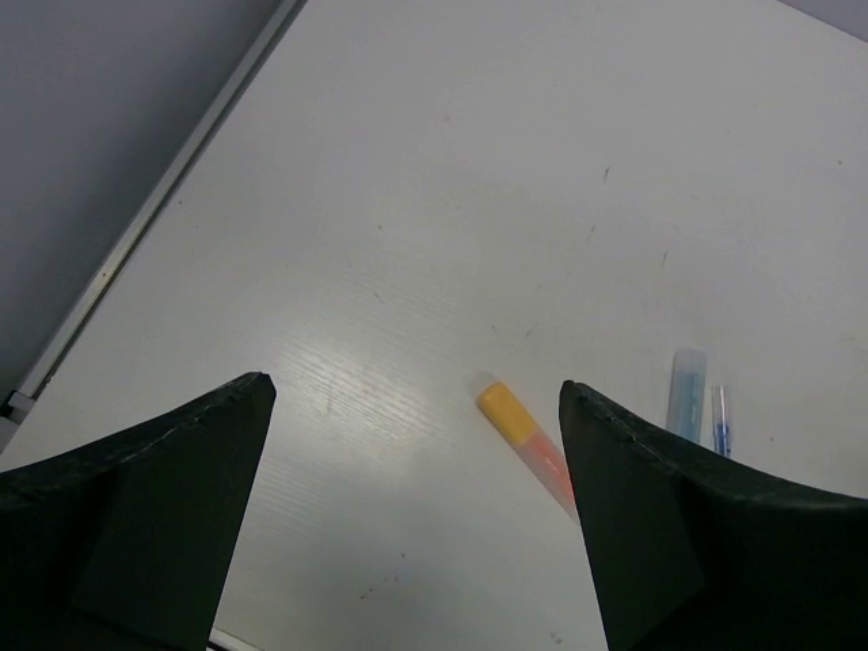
<question>tcp to the stubby pink-orange marker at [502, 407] along the approach axis, how far</question>
<answer>11.3 cm</answer>
<question>How much do the fingers need to go left or right to get in line with the stubby pink-orange marker?</question>
<answer>Right: 5.3 cm</answer>
